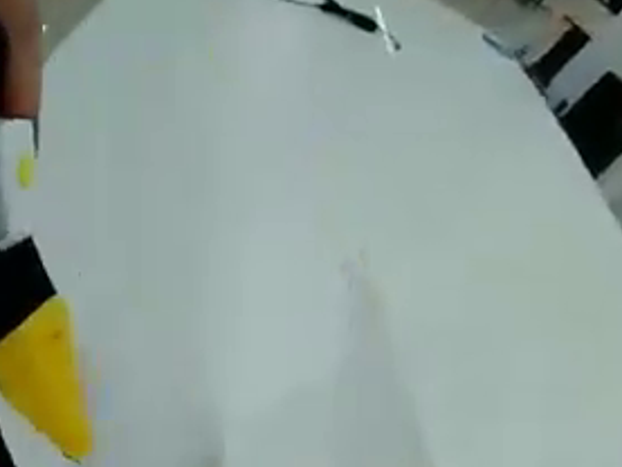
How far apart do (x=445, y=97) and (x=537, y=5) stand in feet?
11.98

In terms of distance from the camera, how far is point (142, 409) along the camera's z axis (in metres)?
0.32

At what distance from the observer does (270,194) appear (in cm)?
51.4

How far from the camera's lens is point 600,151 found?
5.990 ft

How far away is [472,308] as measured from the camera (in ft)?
1.76

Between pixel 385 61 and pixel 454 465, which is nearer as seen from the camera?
pixel 454 465

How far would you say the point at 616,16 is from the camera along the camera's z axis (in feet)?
6.44

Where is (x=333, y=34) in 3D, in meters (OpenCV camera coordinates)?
(0.024, -0.385, 0.865)

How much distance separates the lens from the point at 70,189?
16.05 inches

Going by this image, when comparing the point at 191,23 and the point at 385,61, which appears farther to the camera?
the point at 385,61

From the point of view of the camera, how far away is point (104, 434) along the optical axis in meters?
0.29

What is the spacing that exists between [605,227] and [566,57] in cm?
175.3

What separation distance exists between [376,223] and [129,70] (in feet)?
1.22

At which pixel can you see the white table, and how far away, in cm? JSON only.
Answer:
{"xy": [281, 187], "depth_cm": 53.0}

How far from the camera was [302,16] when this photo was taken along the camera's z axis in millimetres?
860

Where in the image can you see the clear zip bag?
(394, 411)

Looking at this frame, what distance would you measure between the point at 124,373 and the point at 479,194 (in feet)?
1.95

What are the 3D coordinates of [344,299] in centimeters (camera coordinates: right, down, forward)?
(3.3, 6.5, 46.3)

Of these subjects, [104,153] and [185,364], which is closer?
[185,364]
